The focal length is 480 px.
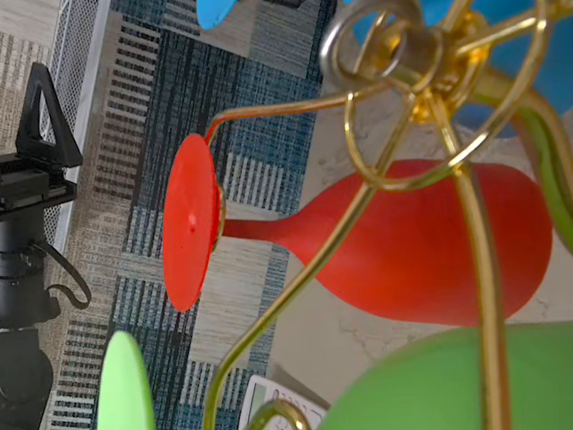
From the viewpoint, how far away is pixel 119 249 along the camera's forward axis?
2.303ft

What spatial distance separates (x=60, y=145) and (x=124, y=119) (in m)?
0.349

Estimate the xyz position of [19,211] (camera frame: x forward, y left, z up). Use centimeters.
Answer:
(32.6, 19.9, 0.4)

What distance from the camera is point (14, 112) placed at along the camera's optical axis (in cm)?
62.1

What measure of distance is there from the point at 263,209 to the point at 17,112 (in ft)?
1.344

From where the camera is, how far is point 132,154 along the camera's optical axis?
71.2 cm

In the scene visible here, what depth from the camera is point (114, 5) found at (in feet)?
2.295

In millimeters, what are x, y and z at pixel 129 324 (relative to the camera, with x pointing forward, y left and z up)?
(711, 245, -160)

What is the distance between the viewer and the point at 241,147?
80.6 centimetres

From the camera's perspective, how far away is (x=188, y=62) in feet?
2.486

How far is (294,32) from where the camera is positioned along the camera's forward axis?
0.852 m

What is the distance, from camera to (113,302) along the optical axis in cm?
69.7

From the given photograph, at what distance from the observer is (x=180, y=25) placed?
751 millimetres

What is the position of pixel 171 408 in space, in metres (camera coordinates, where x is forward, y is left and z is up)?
(0.747, 0.187, -0.298)
